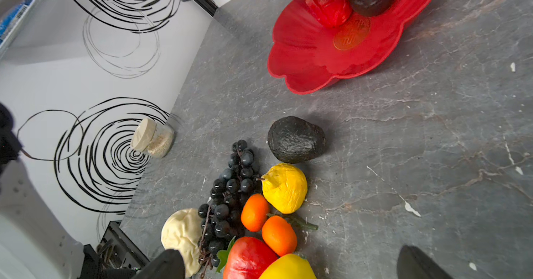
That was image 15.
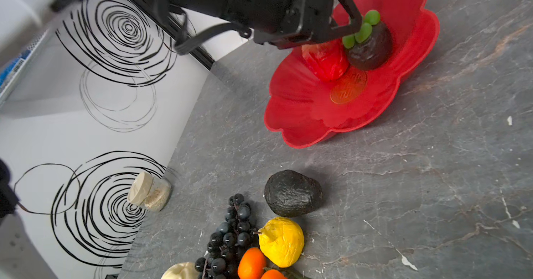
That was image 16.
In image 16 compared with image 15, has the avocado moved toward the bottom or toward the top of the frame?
Toward the bottom.

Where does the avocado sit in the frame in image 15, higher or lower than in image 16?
Higher.

